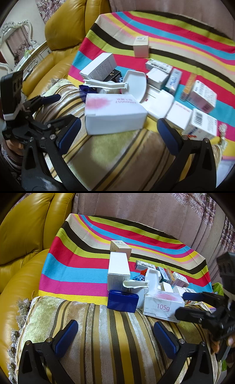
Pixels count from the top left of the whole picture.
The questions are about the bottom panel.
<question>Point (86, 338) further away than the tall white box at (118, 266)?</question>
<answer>No.</answer>
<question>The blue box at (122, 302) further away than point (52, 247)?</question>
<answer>No.</answer>
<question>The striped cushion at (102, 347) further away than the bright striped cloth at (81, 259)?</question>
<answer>No.</answer>
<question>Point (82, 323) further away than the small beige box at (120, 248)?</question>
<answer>No.</answer>
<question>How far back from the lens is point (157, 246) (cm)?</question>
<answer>It's about 56.4cm away.</answer>
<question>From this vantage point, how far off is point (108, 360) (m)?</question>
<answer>Estimated at 0.073m.</answer>
